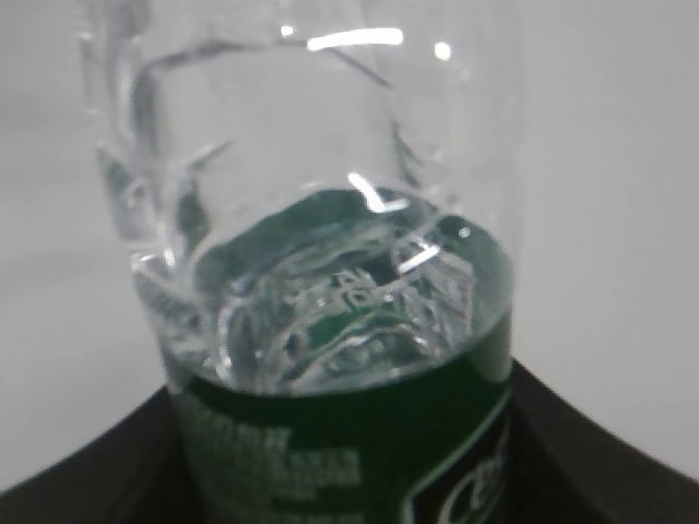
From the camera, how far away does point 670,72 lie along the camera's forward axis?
32.6 cm

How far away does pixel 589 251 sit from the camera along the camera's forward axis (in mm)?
350

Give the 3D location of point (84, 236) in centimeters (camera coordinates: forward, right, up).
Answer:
(27.9, -13.8, 0.3)

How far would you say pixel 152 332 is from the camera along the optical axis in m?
0.301

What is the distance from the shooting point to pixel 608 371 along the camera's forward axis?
346 millimetres

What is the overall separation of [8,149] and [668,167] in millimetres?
364

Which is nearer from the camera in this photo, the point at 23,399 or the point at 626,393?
the point at 23,399

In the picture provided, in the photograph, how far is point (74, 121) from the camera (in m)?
0.288

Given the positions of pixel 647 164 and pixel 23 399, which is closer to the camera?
pixel 23 399

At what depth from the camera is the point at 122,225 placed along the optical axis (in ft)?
0.945

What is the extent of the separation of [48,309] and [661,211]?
1.139ft

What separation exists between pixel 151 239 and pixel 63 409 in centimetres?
9.3

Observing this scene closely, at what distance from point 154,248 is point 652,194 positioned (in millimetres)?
298

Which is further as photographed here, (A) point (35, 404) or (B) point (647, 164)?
(B) point (647, 164)

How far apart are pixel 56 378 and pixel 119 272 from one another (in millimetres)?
63

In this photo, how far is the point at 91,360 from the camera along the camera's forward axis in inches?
10.54

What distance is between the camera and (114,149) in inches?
11.62

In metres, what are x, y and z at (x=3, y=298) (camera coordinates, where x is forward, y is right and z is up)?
(0.239, -0.154, -0.025)

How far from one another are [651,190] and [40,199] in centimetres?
34.5

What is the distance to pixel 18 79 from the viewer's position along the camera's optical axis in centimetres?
26.8

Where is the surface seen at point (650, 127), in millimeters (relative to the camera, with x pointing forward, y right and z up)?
(331, 183, 70)
